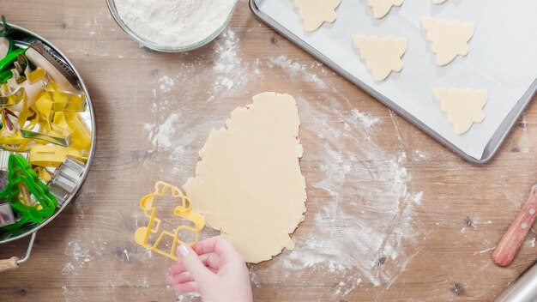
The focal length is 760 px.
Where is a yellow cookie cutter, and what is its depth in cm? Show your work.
Position in the image: (177, 212)
Opposite edges: (158, 252), (177, 188)
Size in pixels = √((177 - 158)² + (252 - 188)²) = 67 px
Real size ≈ 9.0 cm
Distance from the camera = focal length × real size / size in pixels = 760 × 9.0 / 67 = 102.1 cm
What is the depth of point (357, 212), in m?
1.047
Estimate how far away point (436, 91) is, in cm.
103.6
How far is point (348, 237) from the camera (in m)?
1.045
